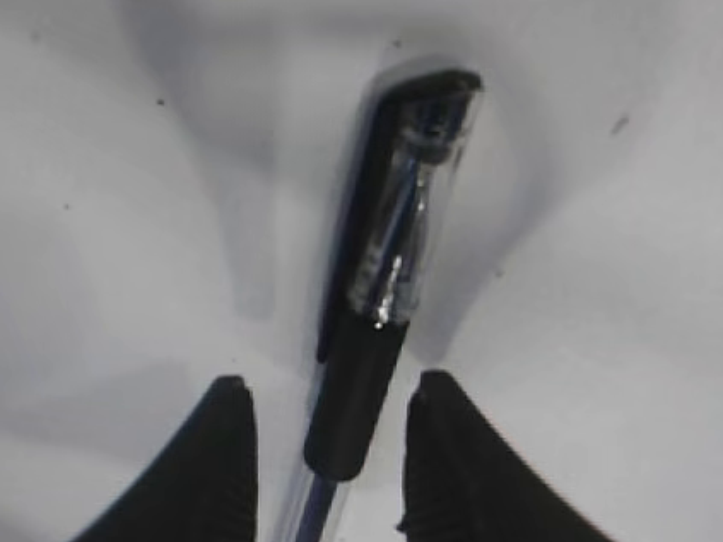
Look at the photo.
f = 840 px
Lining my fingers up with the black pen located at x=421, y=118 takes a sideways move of 1.3 cm right.
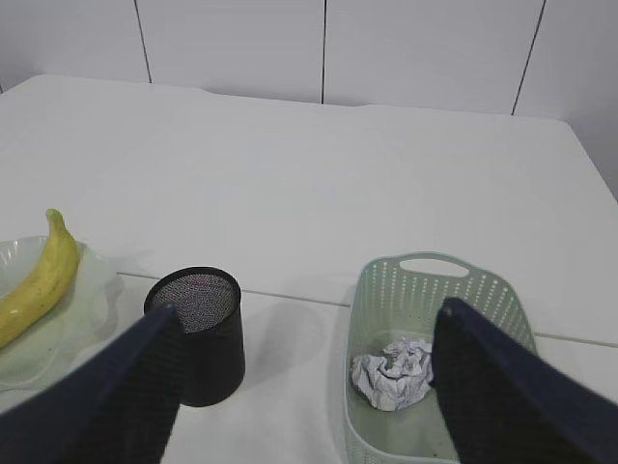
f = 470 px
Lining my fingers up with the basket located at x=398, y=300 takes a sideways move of 10.4 cm right.
